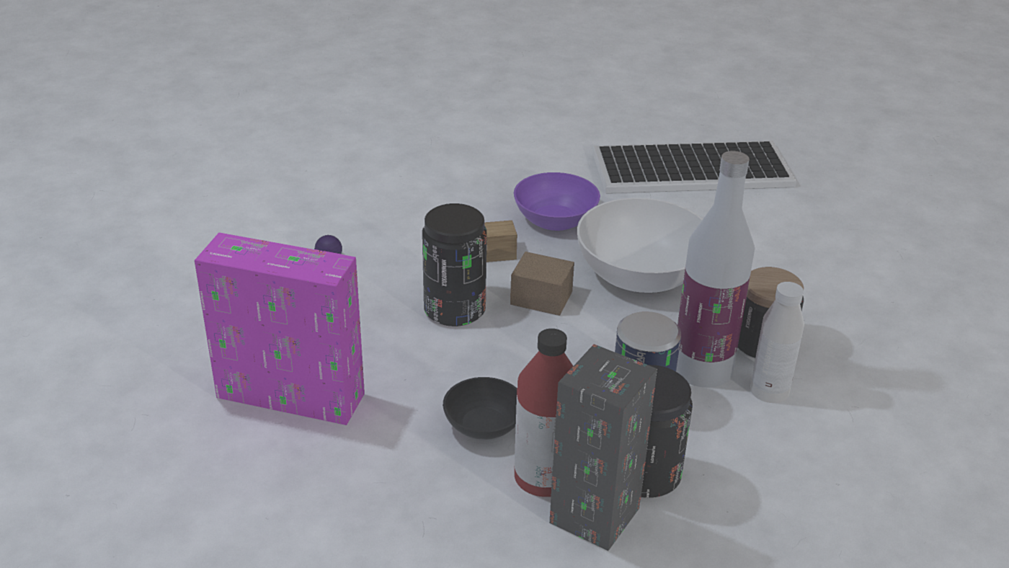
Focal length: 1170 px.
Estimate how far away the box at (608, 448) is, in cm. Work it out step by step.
Actual size ≈ 9.9 cm
Edge pixels: (554, 441), (646, 453)
Size in pixels = √((646 − 554)² + (453 − 441)²) = 93 px
Depth = focal length × actual size ÷ size in pixels = 1170 × 9.9 ÷ 93 = 124.5 cm
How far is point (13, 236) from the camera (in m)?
1.67
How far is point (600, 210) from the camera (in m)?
1.65
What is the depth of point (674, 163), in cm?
184.5
